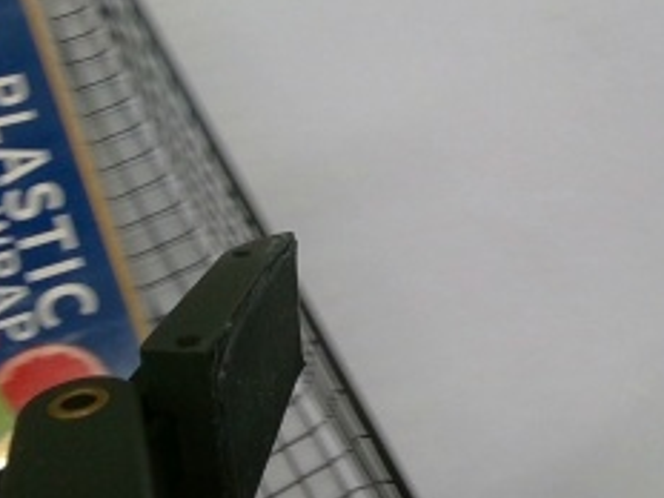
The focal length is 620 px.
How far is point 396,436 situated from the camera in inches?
9.36

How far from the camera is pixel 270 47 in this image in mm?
300

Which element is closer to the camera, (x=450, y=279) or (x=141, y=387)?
(x=141, y=387)

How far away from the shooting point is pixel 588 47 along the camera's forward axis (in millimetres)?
316

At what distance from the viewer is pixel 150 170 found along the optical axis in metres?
0.272

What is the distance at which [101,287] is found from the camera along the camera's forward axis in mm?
185

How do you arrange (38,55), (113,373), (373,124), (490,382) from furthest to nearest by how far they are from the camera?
(373,124), (490,382), (38,55), (113,373)

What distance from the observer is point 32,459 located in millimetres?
65

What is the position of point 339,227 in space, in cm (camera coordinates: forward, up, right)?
(26.9, 0.9, 0.4)

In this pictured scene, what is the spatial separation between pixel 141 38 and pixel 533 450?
0.210m

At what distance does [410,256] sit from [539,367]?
72 millimetres

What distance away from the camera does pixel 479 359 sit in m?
0.251

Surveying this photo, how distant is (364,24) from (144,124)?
11.5cm

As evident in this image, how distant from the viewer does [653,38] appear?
322mm

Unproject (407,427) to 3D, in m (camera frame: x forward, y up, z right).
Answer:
(0.239, -0.070, 0.030)

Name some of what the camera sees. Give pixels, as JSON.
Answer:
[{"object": "mesh", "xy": [316, 476]}]

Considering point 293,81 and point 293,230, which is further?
point 293,81

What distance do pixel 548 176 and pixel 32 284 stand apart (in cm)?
21.4
